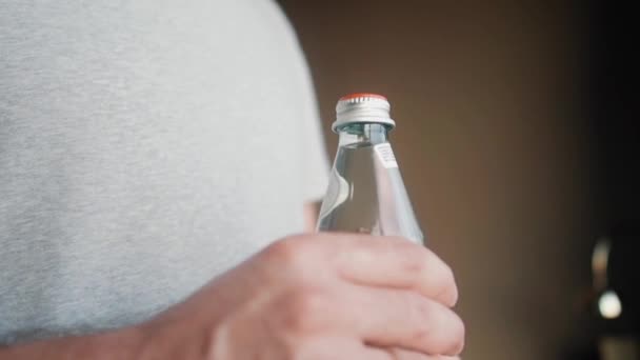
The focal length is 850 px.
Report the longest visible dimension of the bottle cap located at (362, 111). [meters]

~0.027 metres

